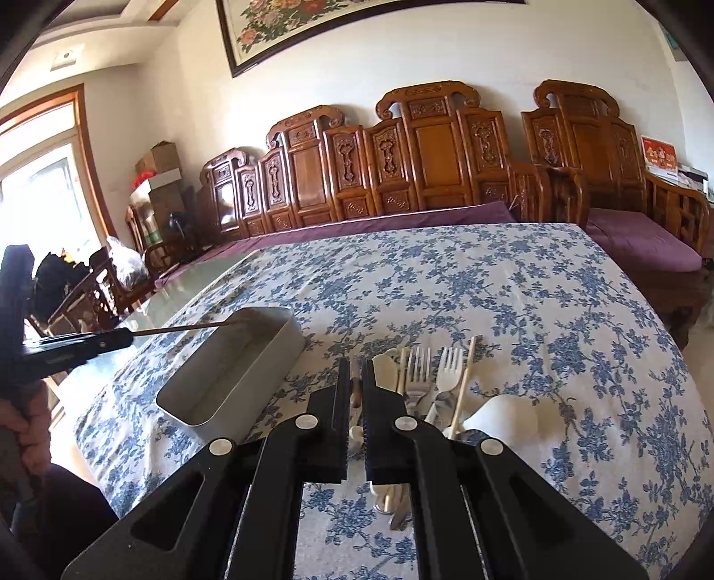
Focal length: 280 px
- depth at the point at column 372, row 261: 57.9 cm
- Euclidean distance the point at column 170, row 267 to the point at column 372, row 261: 170.5 cm
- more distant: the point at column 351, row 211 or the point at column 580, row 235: the point at column 351, row 211
